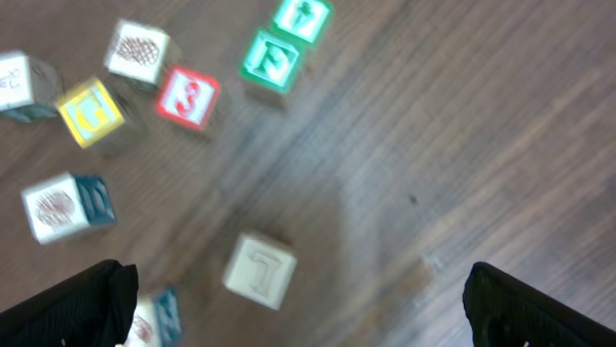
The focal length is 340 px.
[request] how far do I still have to push forward to be even with the blue-edged cube at pixel (68, 207)
Answer in cm.
[reply] It's 8.4 centimetres.
[request] Lateral offset direction of the blue-edged cube at pixel (68, 207) relative to the TCP: left or right?
[reply] Easy: left.
